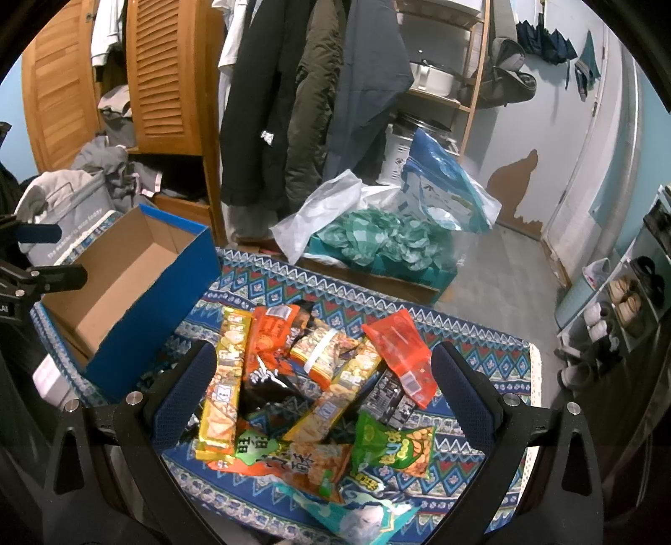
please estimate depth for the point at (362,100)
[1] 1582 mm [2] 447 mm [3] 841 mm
2
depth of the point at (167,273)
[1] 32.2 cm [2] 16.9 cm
1
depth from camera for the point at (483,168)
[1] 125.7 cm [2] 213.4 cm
1
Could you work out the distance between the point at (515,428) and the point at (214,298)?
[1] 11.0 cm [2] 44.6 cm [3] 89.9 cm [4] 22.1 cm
2
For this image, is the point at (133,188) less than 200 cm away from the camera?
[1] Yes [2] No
1
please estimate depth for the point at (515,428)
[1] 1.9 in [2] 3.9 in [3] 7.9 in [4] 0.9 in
1
